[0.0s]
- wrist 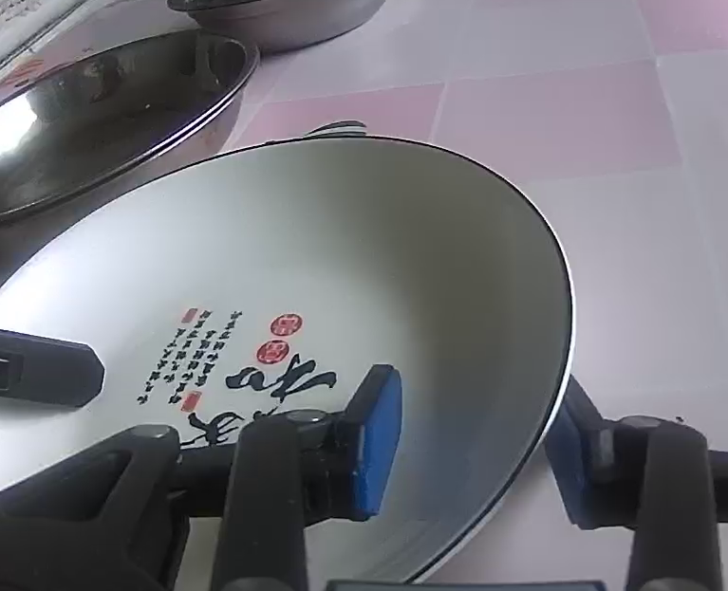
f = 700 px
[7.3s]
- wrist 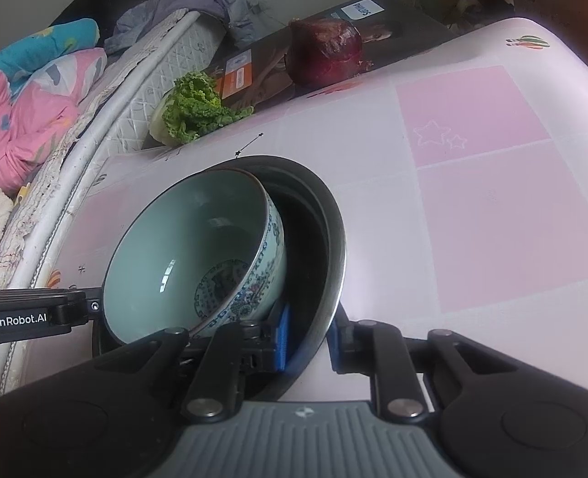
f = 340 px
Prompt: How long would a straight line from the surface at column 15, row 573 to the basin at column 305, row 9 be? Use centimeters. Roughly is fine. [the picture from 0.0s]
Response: ~39 centimeters

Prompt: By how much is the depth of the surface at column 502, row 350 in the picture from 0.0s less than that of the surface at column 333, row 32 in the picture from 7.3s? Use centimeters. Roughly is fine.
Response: 18 centimeters

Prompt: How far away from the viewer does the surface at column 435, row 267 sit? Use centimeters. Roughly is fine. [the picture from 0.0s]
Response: ~19 centimeters

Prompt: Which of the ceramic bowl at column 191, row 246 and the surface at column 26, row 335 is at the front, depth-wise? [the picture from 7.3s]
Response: the surface at column 26, row 335

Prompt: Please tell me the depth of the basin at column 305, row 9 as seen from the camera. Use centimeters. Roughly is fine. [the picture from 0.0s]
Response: ~40 centimeters

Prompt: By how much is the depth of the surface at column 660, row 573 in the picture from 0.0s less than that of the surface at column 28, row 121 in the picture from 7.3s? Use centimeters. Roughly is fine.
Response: 55 centimeters

